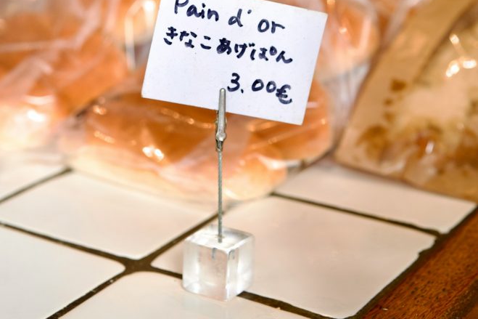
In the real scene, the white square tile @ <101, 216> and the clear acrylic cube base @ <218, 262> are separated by 11 centimeters, point to point.
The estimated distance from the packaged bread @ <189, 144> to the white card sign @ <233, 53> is 13 centimeters.
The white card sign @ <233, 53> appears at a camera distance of 58 centimeters.
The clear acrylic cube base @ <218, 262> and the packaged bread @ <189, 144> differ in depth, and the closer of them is the clear acrylic cube base.
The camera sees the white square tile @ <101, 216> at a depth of 68 centimeters.
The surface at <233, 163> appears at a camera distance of 69 centimeters.
